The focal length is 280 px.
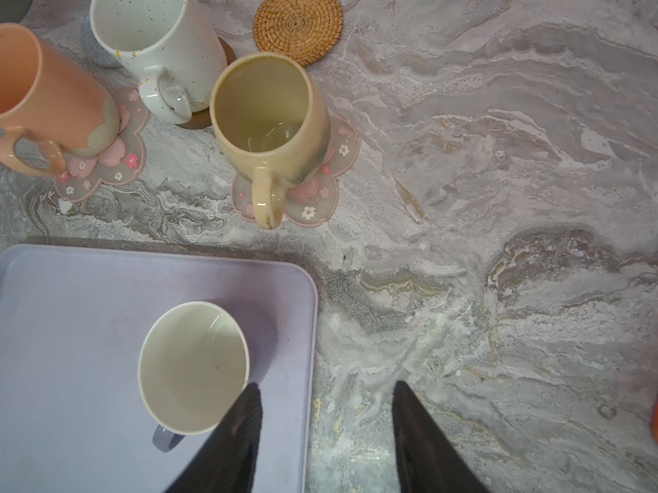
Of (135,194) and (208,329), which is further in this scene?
(135,194)

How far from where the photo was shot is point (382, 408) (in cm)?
26.9

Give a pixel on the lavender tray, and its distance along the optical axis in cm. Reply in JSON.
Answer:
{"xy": [56, 341], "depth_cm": 30.7}

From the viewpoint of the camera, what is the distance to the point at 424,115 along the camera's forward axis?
0.30 metres

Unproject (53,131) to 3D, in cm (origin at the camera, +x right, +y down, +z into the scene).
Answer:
(-27.3, -10.7, 26.7)

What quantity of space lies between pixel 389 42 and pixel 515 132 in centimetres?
16.6

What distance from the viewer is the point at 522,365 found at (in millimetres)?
261

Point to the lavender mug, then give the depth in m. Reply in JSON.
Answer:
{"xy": [193, 367], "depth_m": 0.254}

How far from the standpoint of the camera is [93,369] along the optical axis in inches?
11.79

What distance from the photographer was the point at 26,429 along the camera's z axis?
11.74 inches

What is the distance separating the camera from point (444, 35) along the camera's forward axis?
1.008 feet

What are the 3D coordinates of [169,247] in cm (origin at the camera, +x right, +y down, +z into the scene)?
(-18.1, 0.1, 31.1)

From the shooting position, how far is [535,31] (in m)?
0.30

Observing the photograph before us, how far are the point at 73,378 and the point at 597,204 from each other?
0.56 metres

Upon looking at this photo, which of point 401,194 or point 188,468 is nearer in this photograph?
point 188,468

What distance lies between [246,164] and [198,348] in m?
0.17

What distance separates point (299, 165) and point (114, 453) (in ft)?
1.09

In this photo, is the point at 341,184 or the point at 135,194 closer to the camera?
the point at 341,184

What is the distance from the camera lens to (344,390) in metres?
0.27
